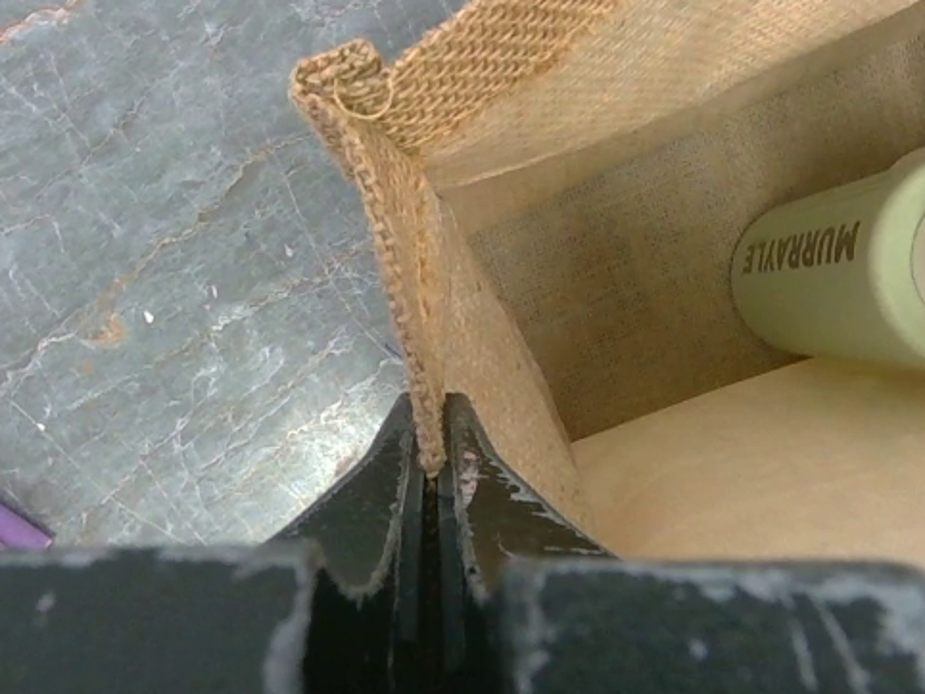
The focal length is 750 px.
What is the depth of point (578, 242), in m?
0.342
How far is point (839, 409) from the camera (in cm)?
26.4
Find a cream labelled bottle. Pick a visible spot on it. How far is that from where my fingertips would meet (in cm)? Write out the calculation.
Where the fingertips would meet: pixel (433, 404), depth ≈ 14.9 cm
Cream labelled bottle: pixel (914, 265), depth ≈ 21.6 cm
Forward = object depth - fingertip depth = 21.6 - 14.9 = 6.7 cm
Right of the fingertips ≈ 13.9 cm
Down from the fingertips ≈ -3.1 cm
Distance = sqrt(forward^2 + right^2 + down^2) = sqrt(6.7^2 + 13.9^2 + (-3.1)^2) = 15.7 cm
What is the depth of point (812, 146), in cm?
34.0
